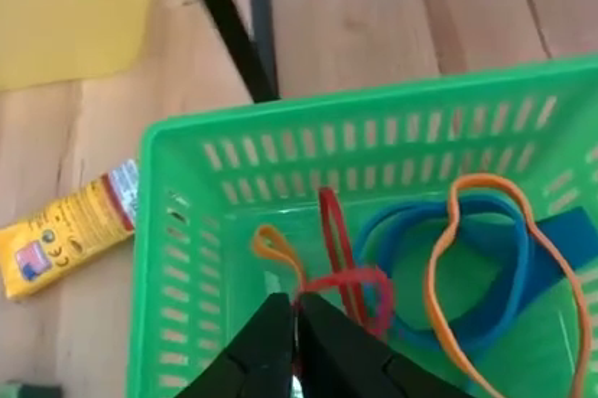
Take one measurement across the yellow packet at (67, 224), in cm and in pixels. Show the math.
Real size: about 3.0 cm
Endpoints: (55, 199), (87, 262)
Size in the image = sqrt((87 - 55)^2 + (262 - 199)^2) = 71 px
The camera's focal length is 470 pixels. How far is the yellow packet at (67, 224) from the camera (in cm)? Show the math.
Depth = focal length * real size / size in the image = 470 * 3.0 / 71 = 19.9 cm
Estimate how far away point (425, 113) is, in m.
0.152
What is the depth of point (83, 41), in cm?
22.5
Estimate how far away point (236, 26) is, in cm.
17.0
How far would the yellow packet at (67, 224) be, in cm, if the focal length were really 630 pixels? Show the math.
Depth = focal length * real size / size in the image = 630 * 3.0 / 71 = 26.6 cm
